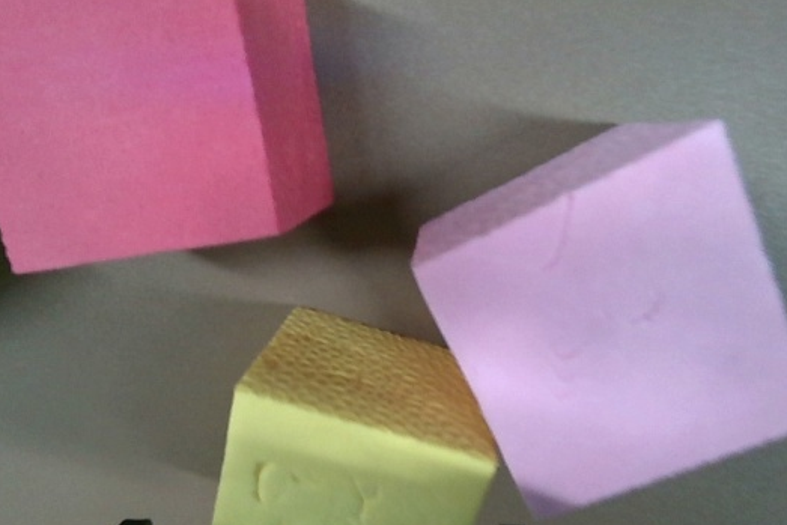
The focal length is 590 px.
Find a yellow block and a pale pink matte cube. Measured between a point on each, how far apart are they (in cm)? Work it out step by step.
Yellow block: at (363, 462), depth ≈ 12.8 cm
Pale pink matte cube: at (604, 298), depth ≈ 10.9 cm
Difference across the image ≈ 5.7 cm
Depth difference = 12.8 - 10.9 = 1.9 cm
Straight-line distance = √(difference across the image² + depth difference²) = √(5.7² + 1.9²) = 6.0 cm
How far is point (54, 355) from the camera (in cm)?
19.7
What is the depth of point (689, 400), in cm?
11.4
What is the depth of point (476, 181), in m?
0.16
